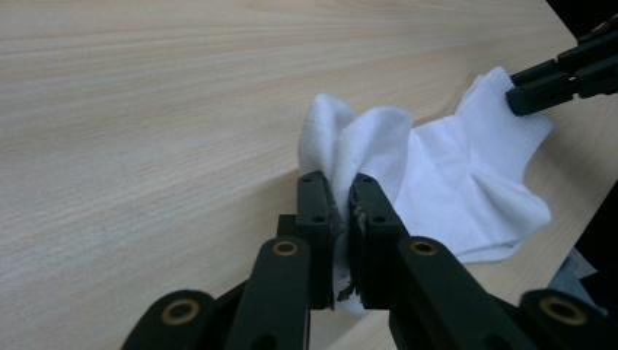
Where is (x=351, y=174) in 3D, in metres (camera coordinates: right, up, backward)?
(0.015, 0.000, -0.108)

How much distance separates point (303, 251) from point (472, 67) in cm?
29.3

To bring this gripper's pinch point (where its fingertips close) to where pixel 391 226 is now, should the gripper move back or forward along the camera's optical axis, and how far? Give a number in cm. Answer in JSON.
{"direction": "back", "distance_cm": 3.8}

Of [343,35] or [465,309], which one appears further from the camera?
[343,35]

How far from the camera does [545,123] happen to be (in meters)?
0.276

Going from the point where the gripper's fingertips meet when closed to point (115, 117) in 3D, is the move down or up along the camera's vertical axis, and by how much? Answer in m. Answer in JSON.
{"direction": "up", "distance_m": 0.031}

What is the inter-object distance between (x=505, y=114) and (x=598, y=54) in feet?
0.231

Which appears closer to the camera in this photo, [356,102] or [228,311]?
[228,311]

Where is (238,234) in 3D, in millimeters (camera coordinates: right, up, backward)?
(-30, -25, -132)

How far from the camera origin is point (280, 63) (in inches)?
7.20

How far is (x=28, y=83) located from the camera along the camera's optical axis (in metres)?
0.119

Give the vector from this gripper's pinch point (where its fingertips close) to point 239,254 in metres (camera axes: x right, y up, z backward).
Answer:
(-0.038, -0.025, -0.015)

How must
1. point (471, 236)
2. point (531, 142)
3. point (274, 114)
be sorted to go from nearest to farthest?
point (274, 114), point (471, 236), point (531, 142)

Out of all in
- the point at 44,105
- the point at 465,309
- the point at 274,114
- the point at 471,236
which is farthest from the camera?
the point at 471,236

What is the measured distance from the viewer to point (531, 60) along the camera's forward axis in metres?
0.361

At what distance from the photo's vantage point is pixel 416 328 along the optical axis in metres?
0.063

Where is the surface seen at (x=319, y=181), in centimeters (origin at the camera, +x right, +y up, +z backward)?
(0.3, -0.2, -10.2)

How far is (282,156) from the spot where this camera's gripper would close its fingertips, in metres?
0.052

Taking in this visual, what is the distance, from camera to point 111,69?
0.136m

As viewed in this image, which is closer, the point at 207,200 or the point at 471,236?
the point at 207,200

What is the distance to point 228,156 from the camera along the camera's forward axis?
144 millimetres

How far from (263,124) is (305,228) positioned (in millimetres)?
94

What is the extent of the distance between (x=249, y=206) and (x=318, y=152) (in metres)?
0.044

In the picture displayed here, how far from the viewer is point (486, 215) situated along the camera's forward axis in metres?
0.198

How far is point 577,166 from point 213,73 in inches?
13.75

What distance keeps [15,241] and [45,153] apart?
31 millimetres

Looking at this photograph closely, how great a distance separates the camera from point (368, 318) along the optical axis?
0.143 meters
